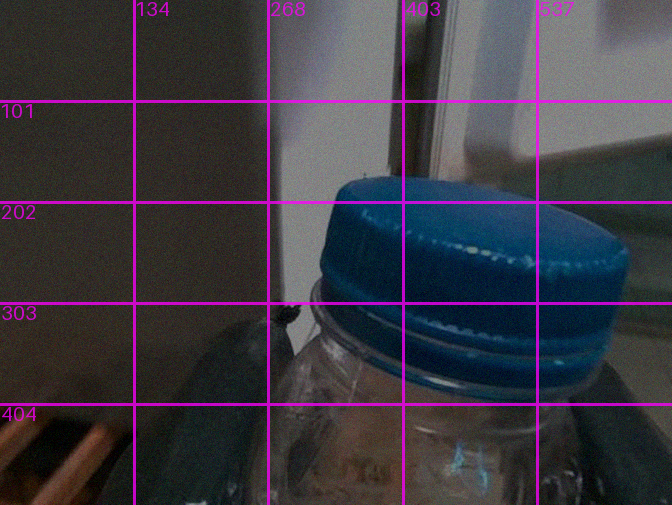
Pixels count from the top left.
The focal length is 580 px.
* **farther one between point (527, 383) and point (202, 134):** point (202, 134)
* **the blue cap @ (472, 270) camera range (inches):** 2
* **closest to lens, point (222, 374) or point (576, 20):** point (222, 374)
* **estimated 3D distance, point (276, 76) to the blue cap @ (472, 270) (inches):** 7
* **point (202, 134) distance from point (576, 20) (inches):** 19
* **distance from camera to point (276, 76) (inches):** 9
